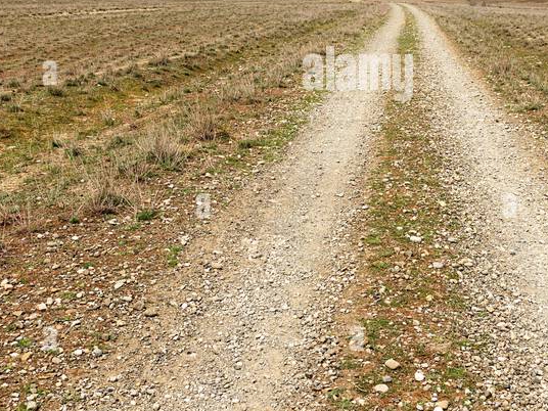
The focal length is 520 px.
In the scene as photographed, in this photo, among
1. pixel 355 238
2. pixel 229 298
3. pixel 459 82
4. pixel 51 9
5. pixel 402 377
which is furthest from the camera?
pixel 51 9

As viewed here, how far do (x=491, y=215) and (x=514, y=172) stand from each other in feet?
7.81

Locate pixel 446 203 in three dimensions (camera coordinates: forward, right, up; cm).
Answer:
(940, 321, 4)

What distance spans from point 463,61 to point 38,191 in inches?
826

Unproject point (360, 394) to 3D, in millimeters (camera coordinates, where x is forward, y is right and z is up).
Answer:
(5352, 887, -1781)

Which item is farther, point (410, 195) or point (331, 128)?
point (331, 128)

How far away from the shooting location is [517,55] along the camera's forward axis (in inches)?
1070

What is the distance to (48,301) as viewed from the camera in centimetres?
736

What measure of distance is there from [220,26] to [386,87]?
109 feet

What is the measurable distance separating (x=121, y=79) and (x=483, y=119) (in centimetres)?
1529

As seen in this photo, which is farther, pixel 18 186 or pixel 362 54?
pixel 362 54

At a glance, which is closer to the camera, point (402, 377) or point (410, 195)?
point (402, 377)

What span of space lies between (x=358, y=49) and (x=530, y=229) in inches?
924

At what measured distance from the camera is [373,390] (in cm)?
538

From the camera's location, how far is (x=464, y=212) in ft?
29.7

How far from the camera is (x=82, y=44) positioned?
3530cm

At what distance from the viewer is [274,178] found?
11.3 metres

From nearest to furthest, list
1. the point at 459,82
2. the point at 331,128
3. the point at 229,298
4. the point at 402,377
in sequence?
1. the point at 402,377
2. the point at 229,298
3. the point at 331,128
4. the point at 459,82

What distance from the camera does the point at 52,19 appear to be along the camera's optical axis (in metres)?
54.9

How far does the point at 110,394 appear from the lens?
18.7 ft

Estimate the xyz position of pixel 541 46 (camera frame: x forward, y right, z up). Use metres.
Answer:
(31.11, 17.66, 10.40)

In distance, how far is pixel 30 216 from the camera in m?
9.72

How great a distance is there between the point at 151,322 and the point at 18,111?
543 inches
